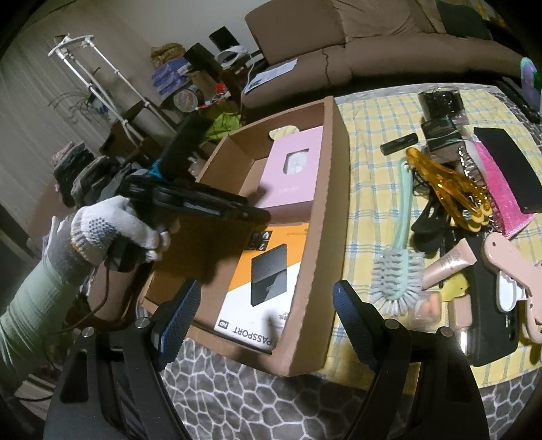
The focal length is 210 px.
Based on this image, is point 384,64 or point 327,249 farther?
point 384,64

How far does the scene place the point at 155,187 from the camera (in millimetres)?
181

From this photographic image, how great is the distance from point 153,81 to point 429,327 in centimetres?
219.9

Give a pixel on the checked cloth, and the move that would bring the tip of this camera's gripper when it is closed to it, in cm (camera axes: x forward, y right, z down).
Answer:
(369, 142), offset (18.1, 17.7, -18.0)

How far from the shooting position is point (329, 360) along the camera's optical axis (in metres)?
0.172

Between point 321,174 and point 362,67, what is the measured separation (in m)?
0.871

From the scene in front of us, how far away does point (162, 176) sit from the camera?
18.7 cm

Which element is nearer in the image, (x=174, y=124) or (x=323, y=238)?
(x=323, y=238)

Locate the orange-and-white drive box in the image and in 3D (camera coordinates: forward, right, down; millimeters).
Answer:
(268, 271), at (223, 2, 50)

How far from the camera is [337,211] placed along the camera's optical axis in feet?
0.672

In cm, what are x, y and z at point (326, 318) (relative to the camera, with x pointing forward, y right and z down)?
(17.3, 5.5, 8.6)

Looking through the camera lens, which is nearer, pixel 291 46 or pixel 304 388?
pixel 304 388

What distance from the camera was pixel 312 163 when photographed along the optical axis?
11.20 inches

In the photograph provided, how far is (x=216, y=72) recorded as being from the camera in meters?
1.415

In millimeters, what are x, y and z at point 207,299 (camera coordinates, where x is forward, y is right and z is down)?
(301, -91, 115)

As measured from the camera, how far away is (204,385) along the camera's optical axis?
0.218m

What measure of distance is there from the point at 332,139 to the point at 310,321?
0.626 ft

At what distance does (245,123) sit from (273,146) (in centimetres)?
105.1

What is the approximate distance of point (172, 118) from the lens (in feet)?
5.155
